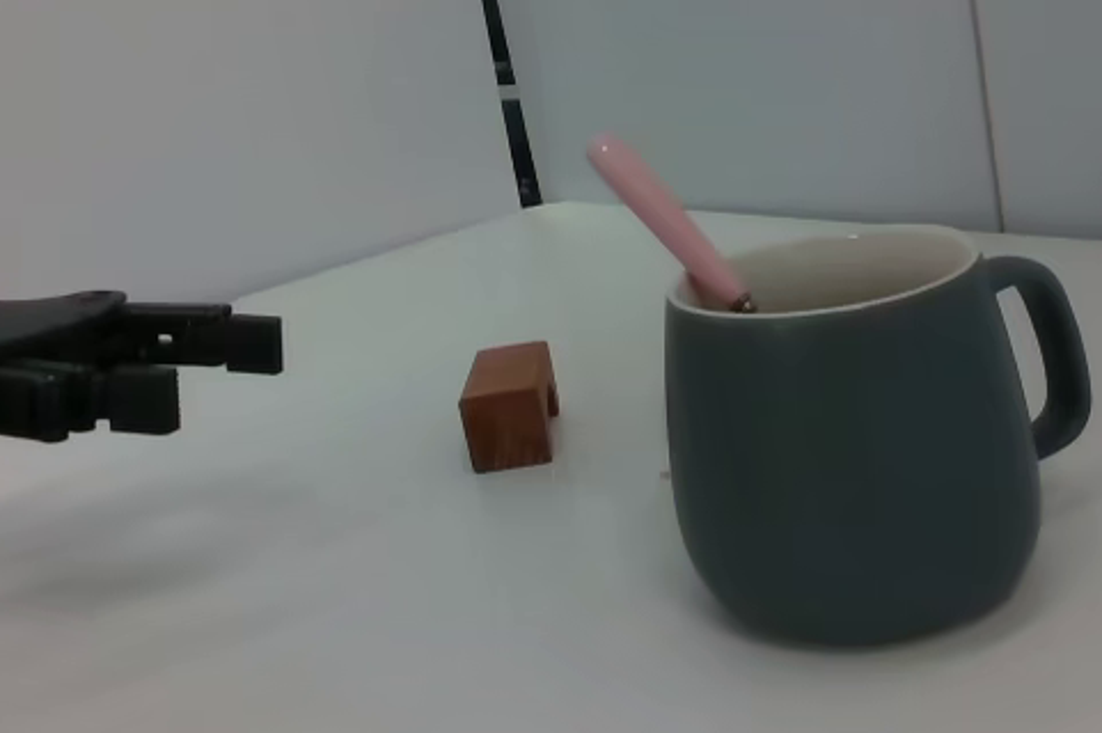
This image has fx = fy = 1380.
Question: Is it wrong to say that the pink spoon located at (693, 243) sits left of the cup located at (860, 445) from the camera's point of view?
Answer: No

Question: If this photo is mirrored horizontally, which side of the handle located at (1059, 427) will the pink spoon located at (693, 243) be on, left or right?
Answer: Right

Question: For a viewer looking at a mirror reflection of this photo, which item sits on the right-hand side, the cup located at (860, 445) or the handle located at (1059, 427)?
Answer: The cup

Question: If you spun the picture half a turn, which of the pink spoon located at (693, 243) or the handle located at (1059, 427) would sit higher in the frame?
Answer: The handle

